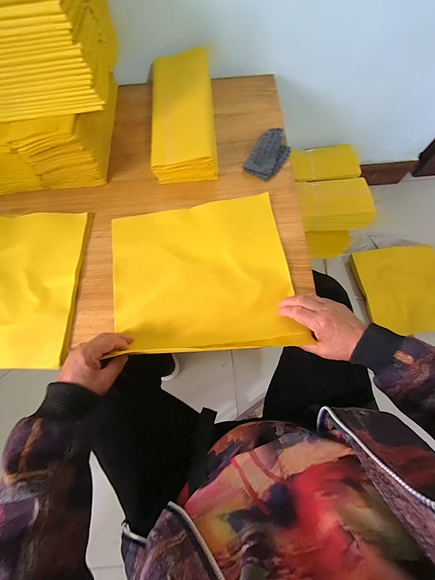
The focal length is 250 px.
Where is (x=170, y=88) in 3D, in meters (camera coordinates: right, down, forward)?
(-0.098, -0.422, 0.526)

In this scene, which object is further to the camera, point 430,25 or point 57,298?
point 430,25

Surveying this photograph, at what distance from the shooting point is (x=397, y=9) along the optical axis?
0.77 m

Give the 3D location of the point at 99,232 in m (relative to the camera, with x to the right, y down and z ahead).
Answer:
(-0.234, -0.114, 0.500)

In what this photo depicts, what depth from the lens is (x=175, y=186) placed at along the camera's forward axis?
21.12 inches

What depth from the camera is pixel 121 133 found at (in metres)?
0.59

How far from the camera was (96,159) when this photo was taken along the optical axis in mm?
491

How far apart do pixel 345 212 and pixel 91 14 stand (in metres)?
0.70

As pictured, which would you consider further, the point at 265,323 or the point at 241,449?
the point at 265,323

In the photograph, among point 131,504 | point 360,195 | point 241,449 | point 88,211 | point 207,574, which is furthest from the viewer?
point 360,195

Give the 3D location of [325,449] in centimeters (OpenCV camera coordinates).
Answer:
(11.6, 17.1, 27.0)

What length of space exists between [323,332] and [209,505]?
0.816 feet

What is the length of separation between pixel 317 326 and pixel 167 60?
0.66 meters

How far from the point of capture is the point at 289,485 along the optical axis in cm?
25.0

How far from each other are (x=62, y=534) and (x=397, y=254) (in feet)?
3.32

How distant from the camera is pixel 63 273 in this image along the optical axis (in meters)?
0.46

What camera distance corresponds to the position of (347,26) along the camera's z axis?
0.88 meters

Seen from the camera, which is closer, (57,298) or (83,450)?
(83,450)

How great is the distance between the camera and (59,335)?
430mm

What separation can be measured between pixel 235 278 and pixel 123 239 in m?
0.23

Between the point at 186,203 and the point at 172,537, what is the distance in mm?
496

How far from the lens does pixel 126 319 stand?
1.413 ft

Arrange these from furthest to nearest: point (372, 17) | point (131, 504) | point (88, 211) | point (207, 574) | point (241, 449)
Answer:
point (372, 17) → point (88, 211) → point (131, 504) → point (241, 449) → point (207, 574)
